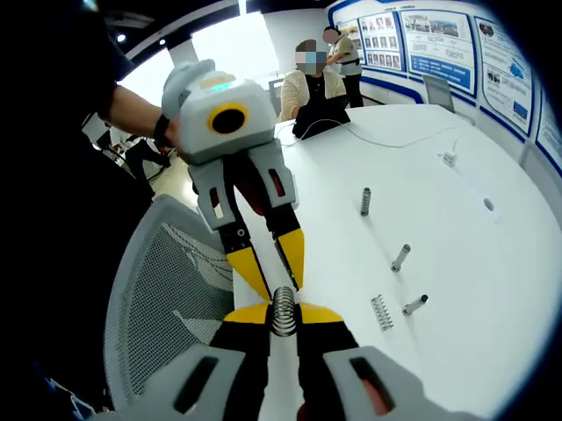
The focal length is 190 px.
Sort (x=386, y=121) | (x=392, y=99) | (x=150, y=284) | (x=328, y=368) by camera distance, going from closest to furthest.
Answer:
(x=328, y=368) → (x=150, y=284) → (x=386, y=121) → (x=392, y=99)

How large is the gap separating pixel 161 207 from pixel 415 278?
41.2cm

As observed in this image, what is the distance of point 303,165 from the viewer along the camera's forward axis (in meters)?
0.46

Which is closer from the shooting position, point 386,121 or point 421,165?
point 421,165

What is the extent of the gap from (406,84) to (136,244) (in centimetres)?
322.2

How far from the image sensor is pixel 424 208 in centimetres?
28.6

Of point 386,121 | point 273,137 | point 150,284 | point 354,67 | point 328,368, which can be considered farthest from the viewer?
point 354,67

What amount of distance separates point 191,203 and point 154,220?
184.7 cm

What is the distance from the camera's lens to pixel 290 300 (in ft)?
0.40

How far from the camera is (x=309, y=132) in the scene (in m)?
0.56

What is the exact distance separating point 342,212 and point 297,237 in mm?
216

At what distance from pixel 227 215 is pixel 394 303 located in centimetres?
24.0

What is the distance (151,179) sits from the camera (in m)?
2.81

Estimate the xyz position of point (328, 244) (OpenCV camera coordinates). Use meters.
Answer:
(0.072, 0.044, 0.294)

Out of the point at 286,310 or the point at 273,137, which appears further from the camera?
the point at 273,137

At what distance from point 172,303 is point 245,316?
21.8 cm

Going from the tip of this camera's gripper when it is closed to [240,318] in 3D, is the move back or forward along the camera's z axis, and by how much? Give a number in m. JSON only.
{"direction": "back", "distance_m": 0.045}

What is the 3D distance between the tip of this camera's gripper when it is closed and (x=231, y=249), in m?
0.06

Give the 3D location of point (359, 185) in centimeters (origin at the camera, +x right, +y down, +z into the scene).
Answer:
(15.9, -6.8, 36.7)

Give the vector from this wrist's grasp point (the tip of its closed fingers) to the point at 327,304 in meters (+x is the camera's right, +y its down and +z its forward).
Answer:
(0.056, 0.059, 0.104)

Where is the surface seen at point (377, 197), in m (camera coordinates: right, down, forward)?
(0.184, -0.039, 0.334)

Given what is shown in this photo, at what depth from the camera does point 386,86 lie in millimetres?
2178

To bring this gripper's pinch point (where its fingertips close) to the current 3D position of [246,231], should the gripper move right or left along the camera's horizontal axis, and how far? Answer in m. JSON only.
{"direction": "left", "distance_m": 0.033}

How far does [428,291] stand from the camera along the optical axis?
7.64 inches

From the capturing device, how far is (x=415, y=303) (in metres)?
0.16

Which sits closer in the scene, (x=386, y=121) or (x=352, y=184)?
(x=352, y=184)

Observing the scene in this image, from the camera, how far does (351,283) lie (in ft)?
0.79
